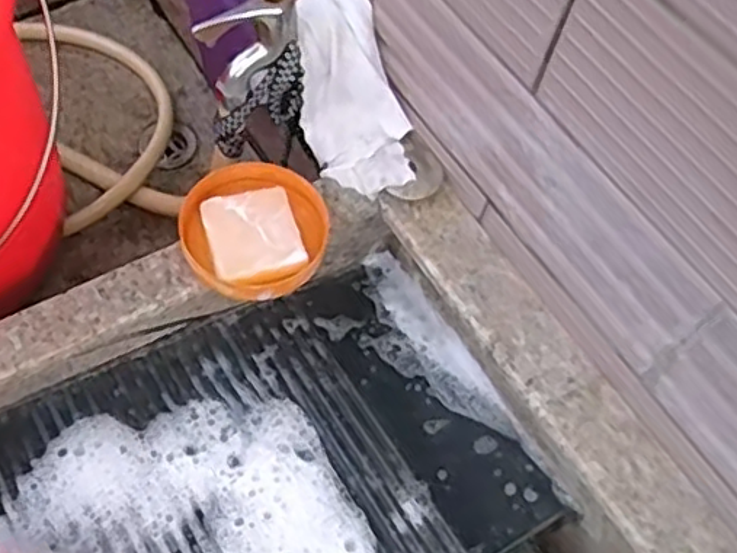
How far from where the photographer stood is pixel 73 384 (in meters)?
0.55

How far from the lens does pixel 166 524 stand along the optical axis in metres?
0.52

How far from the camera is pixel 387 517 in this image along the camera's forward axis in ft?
1.84

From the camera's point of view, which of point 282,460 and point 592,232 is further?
point 282,460

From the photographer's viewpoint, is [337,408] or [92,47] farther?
[92,47]

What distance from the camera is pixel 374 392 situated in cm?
61.1

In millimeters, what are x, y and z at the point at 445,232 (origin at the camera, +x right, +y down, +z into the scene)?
(52, -30, 566)

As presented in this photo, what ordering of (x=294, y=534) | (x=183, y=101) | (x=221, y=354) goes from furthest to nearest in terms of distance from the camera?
(x=183, y=101) → (x=221, y=354) → (x=294, y=534)

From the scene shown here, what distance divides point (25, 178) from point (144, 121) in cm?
31.7

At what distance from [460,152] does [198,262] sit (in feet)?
0.63

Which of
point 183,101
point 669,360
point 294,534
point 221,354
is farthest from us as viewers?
point 183,101

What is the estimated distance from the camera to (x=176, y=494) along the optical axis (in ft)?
1.73

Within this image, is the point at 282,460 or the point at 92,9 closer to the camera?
the point at 282,460

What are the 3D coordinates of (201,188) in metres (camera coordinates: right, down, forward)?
(-0.113, -0.059, 0.541)

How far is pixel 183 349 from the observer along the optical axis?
590 mm

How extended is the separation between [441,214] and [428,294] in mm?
103

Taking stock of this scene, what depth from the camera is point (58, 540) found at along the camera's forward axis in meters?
0.49

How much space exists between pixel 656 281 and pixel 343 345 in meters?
0.25

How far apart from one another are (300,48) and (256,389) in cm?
24.2

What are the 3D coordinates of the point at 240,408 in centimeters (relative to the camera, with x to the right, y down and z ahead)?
(-9.1, 9.3, 57.4)

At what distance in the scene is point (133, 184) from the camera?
2.544ft

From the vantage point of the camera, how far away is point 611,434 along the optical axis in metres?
0.51

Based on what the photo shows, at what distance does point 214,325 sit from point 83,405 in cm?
11.2
